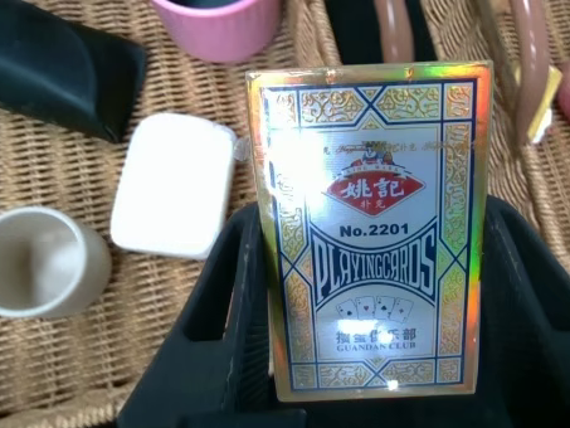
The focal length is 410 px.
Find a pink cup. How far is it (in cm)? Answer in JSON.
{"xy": [218, 23], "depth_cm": 23.9}
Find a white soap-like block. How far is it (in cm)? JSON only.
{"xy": [173, 185], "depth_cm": 23.1}
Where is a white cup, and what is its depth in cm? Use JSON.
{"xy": [24, 262], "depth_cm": 22.9}
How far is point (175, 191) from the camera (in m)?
0.23
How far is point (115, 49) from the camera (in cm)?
25.4
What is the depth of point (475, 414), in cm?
26.0
